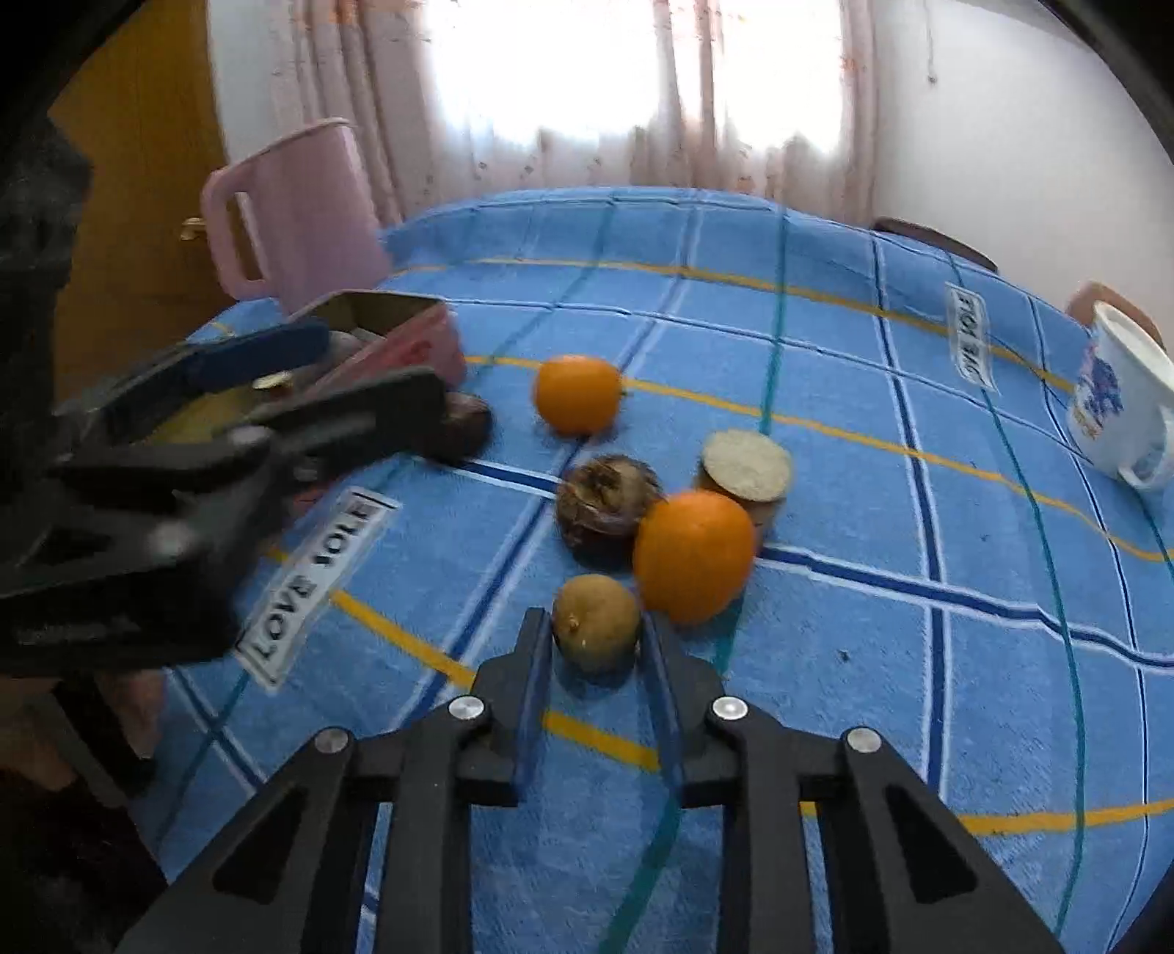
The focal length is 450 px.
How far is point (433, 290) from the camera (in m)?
0.360
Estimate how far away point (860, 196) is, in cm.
150.9
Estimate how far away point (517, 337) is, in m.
0.268
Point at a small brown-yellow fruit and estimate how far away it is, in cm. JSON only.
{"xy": [596, 622], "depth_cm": 11.0}
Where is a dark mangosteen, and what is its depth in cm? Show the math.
Position in the image: (607, 507)
Opposite edges: (577, 552), (629, 456)
Size in the image = sqrt((629 - 577)^2 + (552 - 456)^2) = 109 px
True size: about 3.7 cm
Depth = focal length * true size / size in the image = 450 * 3.7 / 109 = 15.3 cm
